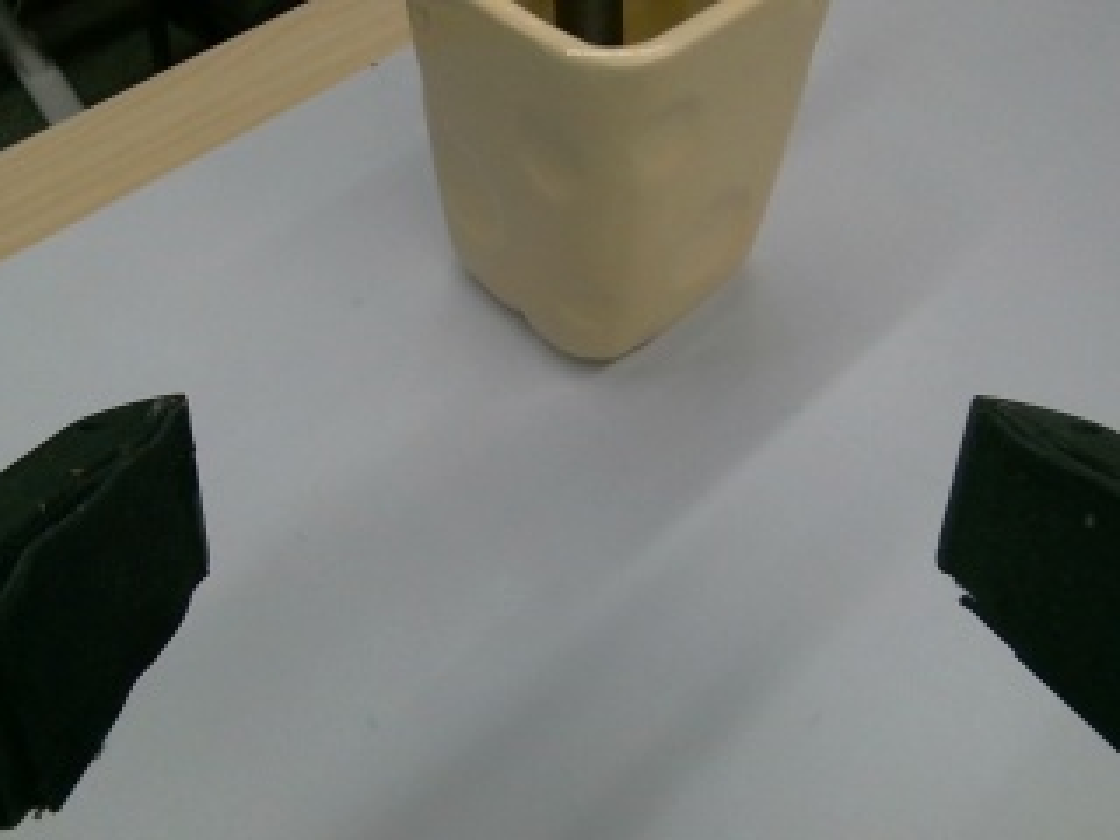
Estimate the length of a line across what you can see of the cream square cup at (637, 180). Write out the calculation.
True span ≈ 9.5 cm
Endpoints: (439, 180), (771, 180)
Apparent span = 771 - 439 = 332 px
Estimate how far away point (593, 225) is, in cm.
18.5
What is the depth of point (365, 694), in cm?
19.6
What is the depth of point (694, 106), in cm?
16.5
